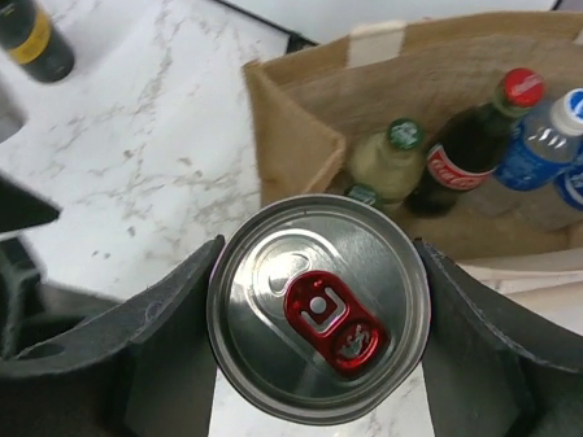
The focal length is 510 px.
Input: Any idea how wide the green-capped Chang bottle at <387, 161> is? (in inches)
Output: About 2.3 inches
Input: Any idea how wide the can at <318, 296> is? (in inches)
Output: About 2.1 inches
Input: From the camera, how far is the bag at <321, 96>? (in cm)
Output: About 36.1 centimetres
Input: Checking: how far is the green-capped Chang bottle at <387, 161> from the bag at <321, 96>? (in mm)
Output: About 86 millimetres
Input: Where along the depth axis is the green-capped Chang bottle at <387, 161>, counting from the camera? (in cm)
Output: About 41.3 centimetres
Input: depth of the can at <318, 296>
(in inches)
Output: About 4.7 inches
